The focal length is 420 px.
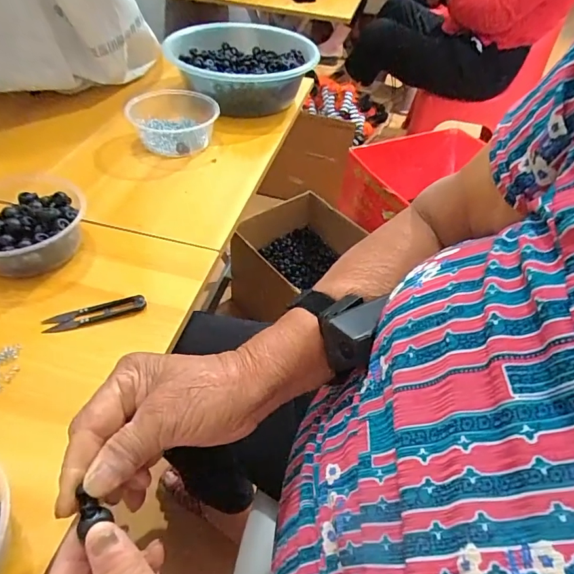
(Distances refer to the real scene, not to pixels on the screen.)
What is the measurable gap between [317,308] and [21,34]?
67.8cm

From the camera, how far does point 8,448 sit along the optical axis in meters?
0.346

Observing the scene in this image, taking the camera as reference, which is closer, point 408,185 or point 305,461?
point 305,461

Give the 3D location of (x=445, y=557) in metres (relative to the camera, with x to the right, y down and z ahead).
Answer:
(0.060, 0.102, 0.157)

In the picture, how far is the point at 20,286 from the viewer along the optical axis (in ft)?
1.520

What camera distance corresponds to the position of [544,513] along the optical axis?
13.9 cm

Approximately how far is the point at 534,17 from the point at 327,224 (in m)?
0.928

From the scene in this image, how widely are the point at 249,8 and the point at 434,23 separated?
627 millimetres

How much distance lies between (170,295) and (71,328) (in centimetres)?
10.5

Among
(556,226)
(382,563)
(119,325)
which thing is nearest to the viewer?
(556,226)

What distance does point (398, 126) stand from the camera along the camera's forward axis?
2082 mm

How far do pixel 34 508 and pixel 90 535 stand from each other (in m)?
0.152

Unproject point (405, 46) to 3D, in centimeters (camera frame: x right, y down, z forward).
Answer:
(39.7, -80.1, 144.3)

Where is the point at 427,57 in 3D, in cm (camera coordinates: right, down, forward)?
(45.8, -74.6, 141.0)

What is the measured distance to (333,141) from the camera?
1296 mm

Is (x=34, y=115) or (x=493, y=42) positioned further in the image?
(x=493, y=42)

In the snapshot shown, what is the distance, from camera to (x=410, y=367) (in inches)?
8.10

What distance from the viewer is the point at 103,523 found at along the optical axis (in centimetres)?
21.3

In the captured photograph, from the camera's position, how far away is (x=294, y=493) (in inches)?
11.80

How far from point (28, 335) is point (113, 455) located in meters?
0.261

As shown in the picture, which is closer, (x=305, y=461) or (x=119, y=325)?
(x=305, y=461)

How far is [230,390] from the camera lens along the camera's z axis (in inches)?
10.02

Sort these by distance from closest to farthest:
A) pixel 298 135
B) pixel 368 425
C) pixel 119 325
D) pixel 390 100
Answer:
1. pixel 368 425
2. pixel 119 325
3. pixel 298 135
4. pixel 390 100
